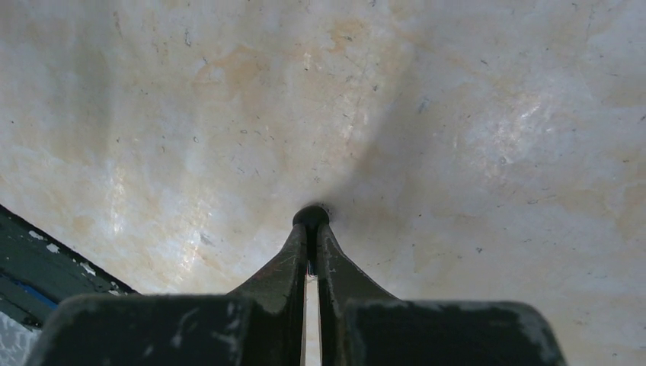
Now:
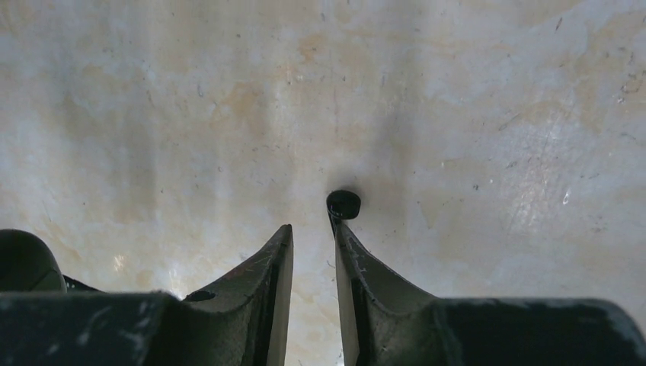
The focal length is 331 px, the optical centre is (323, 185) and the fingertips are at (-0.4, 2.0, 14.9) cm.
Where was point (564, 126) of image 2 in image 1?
[595, 221]
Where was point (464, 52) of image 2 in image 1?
[527, 107]
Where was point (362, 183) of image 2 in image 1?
[359, 208]
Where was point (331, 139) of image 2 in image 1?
[339, 151]
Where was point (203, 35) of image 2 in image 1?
out of view
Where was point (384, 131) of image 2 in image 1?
[403, 163]
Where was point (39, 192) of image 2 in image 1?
out of view
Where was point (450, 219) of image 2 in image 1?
[440, 270]
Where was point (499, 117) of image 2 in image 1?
[534, 191]
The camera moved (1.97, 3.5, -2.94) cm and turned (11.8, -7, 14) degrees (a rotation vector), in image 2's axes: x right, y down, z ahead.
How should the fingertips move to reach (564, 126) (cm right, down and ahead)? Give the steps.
In image 1: (595, 221)
Lens distortion: small
With the camera's turn undone = (595, 221) rotated by (-11.8, 7, -14) degrees = (689, 217)
Parallax in x = 689 - 564 = 125 px
Pixels from centre = 689 - 323 = 366 px
Depth = (focal length · move right - pixels from centre · move ahead) / parallax = (331 · 1.97 - 366 · (-2.94)) / 125 = (652.07 - (-1076.04)) / 125 = 1728.11 / 125 = 13.8 cm
Right of the camera ≈ 10.2 cm
Down from the camera ≈ -2.5 cm
From the fingertips = (right, down, depth) - fingertips = (10.2, -2.5, 13.8) - (-0.4, 2.0, 14.9) = (10.6, -4.5, -1.1) cm
Between the fingers? no
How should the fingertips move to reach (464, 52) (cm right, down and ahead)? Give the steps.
In image 1: (527, 107)
Lens distortion: small
With the camera's turn undone = (527, 107) rotated by (-11.8, 7, -14) degrees = (558, 119)
Parallax in x = 558 - 464 = 94 px
Pixels from centre = 558 - 323 = 235 px
Depth = (focal length · move right - pixels from centre · move ahead) / parallax = (331 · 1.97 - 235 · (-2.94)) / 94 = (652.07 - (-690.9)) / 94 = 1342.97 / 94 = 14.3 cm
Right of the camera = (x - centre x) · depth / focal length = (464 - 323) · 14.3 / 331 = 6.1 cm
Down from the camera = (y - centre y) · depth / focal length = (52 - 185) · 14.3 / 331 = -5.7 cm
From the fingertips = (right, down, depth) - fingertips = (6.1, -5.7, 14.3) - (-0.4, 2.0, 14.9) = (6.5, -7.7, -0.6) cm
Between the fingers? no
